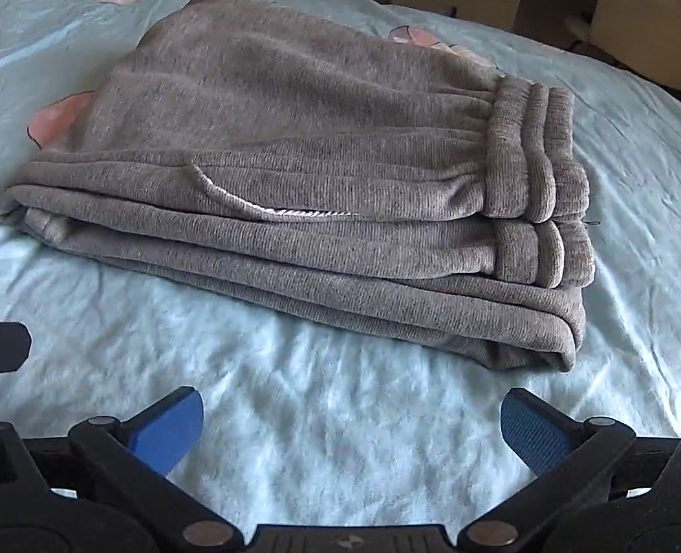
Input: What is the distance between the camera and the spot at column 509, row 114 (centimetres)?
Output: around 24.9 cm
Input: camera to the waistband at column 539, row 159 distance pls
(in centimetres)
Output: around 20.4 cm
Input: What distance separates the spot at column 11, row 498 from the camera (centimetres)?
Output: around 5.5 cm
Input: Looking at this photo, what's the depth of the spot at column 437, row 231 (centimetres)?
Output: around 21.1 cm
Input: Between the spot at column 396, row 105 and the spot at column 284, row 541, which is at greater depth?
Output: the spot at column 396, row 105
